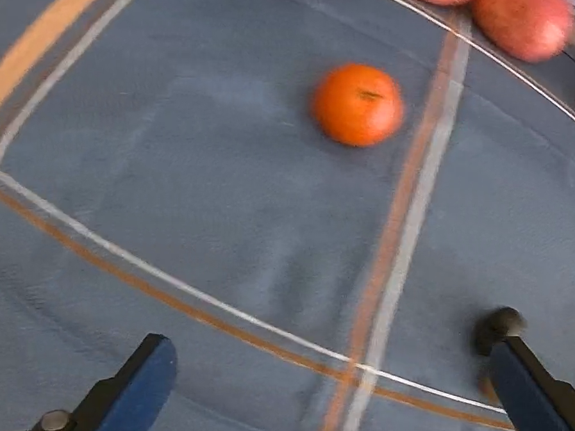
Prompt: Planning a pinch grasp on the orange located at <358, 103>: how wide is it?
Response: 0.042m

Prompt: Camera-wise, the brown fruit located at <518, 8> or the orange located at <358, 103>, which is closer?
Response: the orange

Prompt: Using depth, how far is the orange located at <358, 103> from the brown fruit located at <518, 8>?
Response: 0.158m

